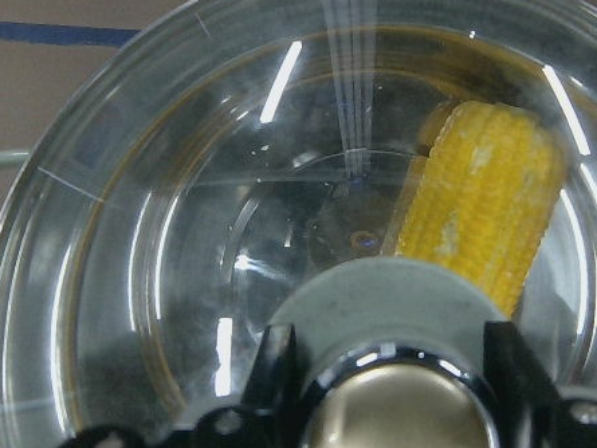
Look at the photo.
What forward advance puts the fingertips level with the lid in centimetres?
9.6 cm

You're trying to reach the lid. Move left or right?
left

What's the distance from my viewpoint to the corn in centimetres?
22.4 cm

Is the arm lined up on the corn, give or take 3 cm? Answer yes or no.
no

